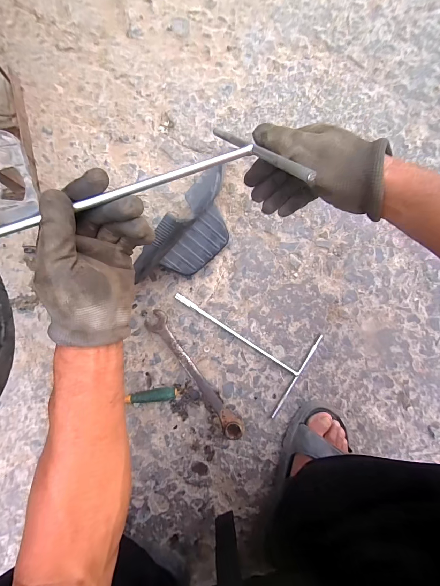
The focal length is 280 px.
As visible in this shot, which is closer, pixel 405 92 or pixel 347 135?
pixel 347 135

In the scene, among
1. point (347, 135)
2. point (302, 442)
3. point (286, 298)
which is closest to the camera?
point (347, 135)

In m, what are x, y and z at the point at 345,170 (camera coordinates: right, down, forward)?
(0.108, -0.106, 0.240)

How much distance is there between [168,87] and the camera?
0.599m

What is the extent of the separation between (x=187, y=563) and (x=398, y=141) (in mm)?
931

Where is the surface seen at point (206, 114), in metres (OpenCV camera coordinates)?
(-0.028, -0.377, 0.589)

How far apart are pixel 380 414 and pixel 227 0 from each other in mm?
942

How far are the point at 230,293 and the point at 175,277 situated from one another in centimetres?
11.5

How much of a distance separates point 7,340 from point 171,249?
280 millimetres

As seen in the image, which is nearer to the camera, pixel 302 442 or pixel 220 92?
pixel 302 442

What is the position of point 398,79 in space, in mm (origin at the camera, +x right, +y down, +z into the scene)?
(396, -475, 619)

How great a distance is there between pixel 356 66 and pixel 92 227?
0.711m

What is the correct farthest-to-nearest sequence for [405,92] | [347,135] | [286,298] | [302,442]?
[405,92] > [286,298] > [302,442] > [347,135]

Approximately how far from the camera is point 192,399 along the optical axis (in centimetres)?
53.2

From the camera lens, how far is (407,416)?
0.545m

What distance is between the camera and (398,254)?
577mm

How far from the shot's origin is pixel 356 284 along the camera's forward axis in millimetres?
562

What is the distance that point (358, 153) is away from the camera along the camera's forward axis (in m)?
0.234

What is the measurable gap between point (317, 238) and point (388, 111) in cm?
33.2

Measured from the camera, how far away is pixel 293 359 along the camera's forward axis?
1.784ft

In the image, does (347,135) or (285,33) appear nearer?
(347,135)

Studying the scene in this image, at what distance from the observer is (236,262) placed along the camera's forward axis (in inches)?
22.05

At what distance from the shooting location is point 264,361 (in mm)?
541
